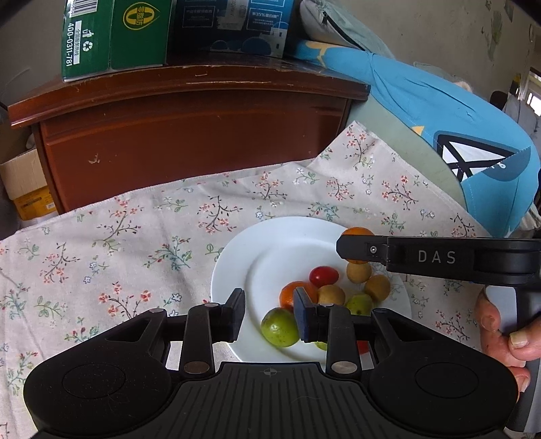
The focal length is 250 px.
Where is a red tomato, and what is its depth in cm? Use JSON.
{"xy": [324, 276], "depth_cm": 23.8}
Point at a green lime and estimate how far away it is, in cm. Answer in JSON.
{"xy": [279, 327], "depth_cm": 18.4}
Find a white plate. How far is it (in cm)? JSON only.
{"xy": [270, 243], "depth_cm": 27.4}
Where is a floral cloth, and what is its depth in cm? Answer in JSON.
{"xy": [135, 243], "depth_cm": 24.8}
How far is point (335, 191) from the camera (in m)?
0.383
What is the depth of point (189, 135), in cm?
28.1
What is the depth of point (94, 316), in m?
0.181
